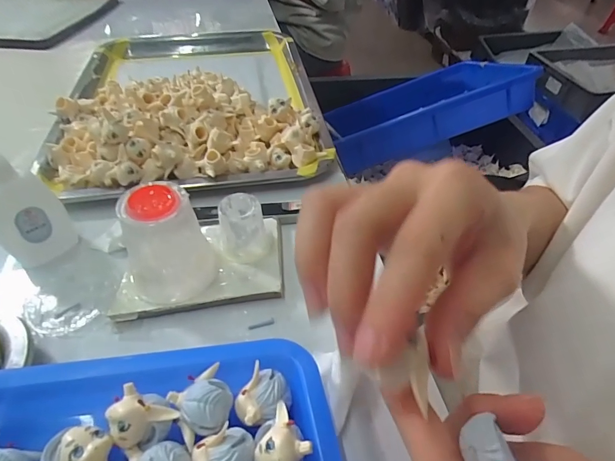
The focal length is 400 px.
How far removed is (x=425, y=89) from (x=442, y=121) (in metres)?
0.212

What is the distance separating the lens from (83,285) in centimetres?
27.1

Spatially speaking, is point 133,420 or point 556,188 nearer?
point 133,420

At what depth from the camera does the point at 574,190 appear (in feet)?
0.904

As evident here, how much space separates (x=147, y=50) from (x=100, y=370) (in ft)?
1.657

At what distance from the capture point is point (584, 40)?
199.1 cm

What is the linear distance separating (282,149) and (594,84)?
6.034ft

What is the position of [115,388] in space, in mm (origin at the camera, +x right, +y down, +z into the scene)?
(-91, 75, 188)

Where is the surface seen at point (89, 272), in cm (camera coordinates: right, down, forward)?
(-15.3, 3.0, 27.9)

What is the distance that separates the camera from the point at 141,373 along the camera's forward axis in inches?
7.53

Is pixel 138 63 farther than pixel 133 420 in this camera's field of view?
Yes

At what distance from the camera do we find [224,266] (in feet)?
0.884

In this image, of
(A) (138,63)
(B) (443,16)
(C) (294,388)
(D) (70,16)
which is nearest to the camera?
(C) (294,388)

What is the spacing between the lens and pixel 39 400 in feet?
0.603

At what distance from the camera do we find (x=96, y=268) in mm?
282

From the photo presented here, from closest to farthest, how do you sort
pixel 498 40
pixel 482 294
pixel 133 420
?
pixel 482 294 < pixel 133 420 < pixel 498 40

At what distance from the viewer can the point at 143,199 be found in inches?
9.06

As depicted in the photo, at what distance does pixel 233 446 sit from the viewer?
0.563 ft

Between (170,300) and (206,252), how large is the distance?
40 millimetres

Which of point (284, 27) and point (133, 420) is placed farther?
point (284, 27)

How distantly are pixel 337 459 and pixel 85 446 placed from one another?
10.8cm

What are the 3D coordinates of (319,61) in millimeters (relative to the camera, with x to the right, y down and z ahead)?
(35, -484, 1137)

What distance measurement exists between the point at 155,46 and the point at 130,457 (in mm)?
548
